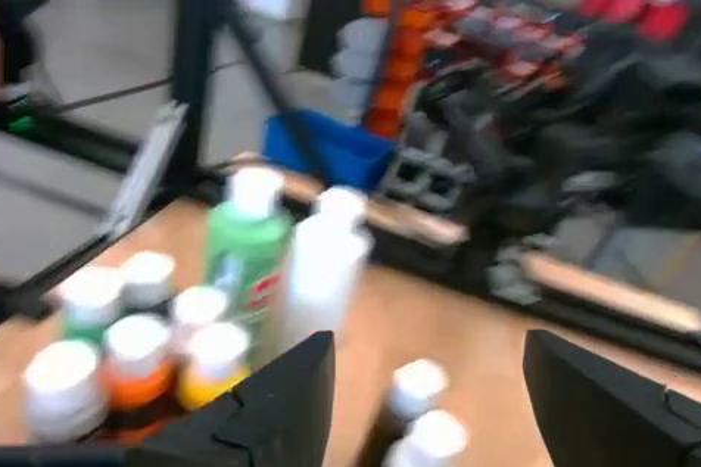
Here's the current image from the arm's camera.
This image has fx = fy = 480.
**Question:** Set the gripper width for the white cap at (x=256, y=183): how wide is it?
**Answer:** Roughly 3.1 cm.

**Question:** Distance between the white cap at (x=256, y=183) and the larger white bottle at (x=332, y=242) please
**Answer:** Roughly 5.8 cm.

